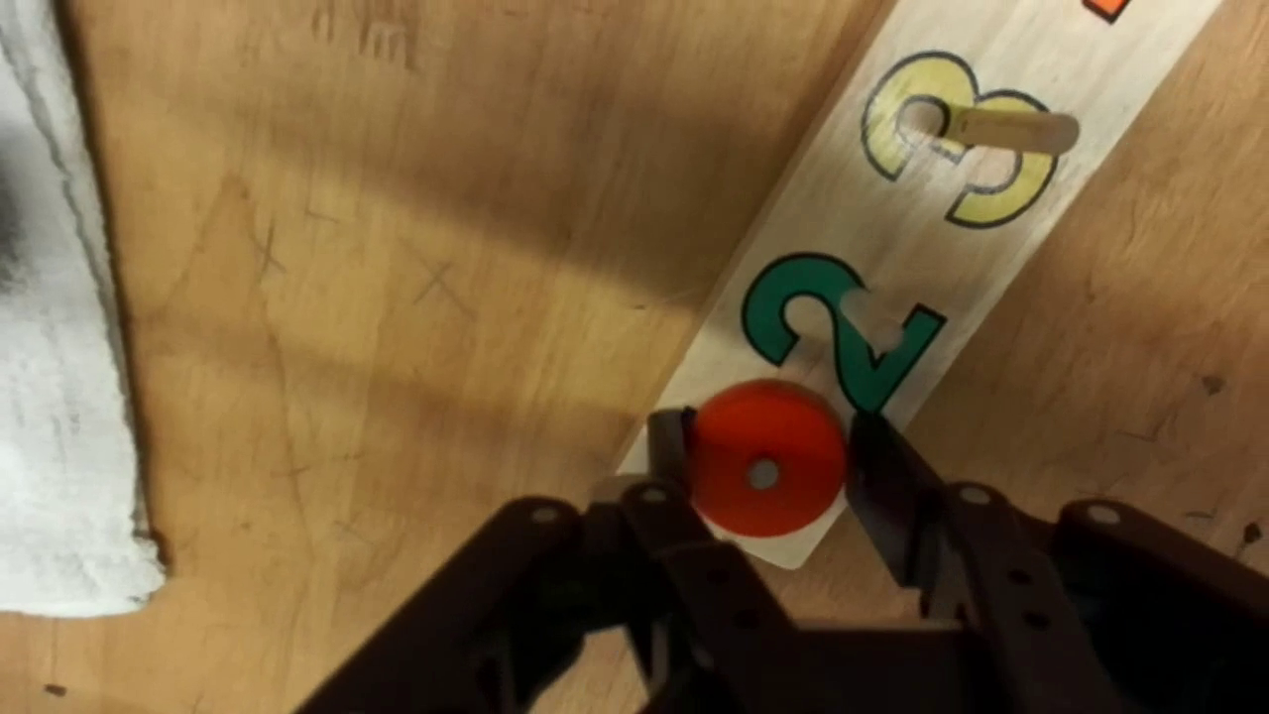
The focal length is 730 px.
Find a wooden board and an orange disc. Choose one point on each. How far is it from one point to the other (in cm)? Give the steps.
Wooden board: at (909, 216), depth ≈ 15.9 cm
Orange disc: at (768, 442), depth ≈ 16.1 cm
Offset across the image ≈ 5.8 cm
Depth offset = 16.1 - 15.9 = 0.2 cm
Straight-line distance = √(offset across the image² + depth offset²) = √(5.8² + 0.2²) = 5.8 cm
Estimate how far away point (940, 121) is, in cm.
15.1
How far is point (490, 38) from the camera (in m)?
0.150
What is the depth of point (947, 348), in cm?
17.1
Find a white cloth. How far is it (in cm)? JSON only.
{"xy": [81, 571], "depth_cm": 18.8}
